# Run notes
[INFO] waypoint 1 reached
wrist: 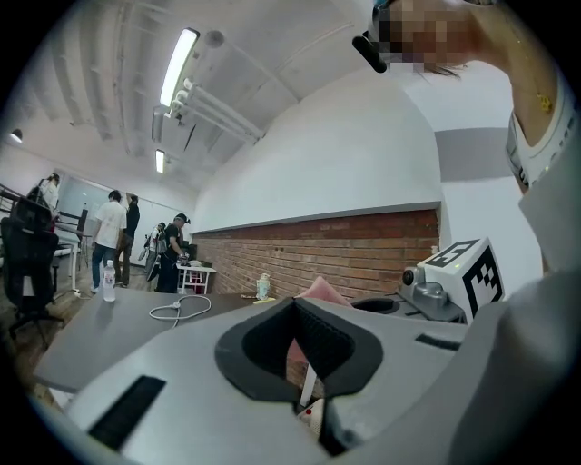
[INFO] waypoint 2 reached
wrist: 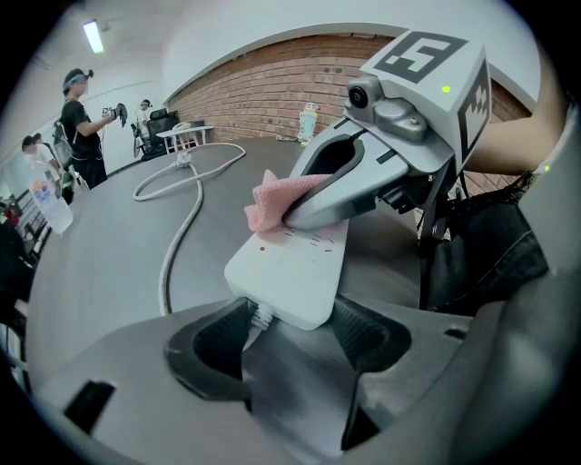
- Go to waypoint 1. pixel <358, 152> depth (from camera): 30 inches.
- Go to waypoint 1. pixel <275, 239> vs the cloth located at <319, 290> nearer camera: The cloth located at <319, 290>.
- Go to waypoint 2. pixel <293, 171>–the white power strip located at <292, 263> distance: 4 inches.
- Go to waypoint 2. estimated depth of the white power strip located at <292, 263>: 4 inches.
